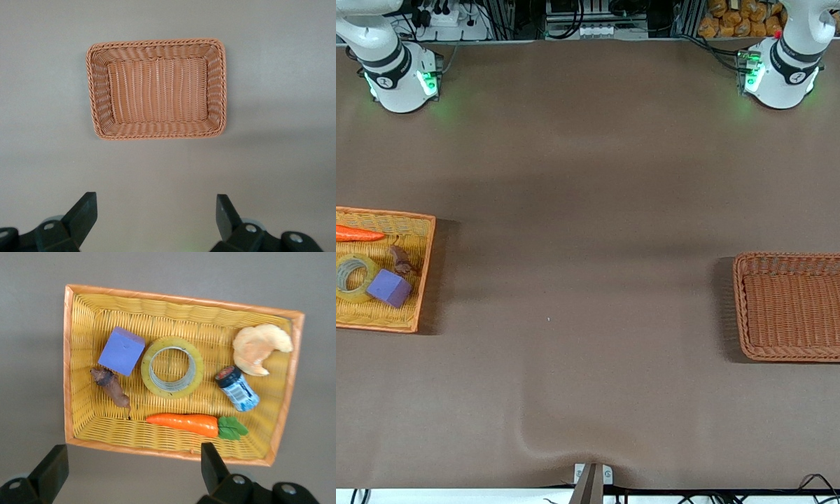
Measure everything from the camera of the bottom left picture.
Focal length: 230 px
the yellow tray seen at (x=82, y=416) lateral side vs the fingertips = left
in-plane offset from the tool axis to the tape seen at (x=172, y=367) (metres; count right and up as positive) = [0.058, 0.020]
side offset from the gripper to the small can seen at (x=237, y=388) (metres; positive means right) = 0.172
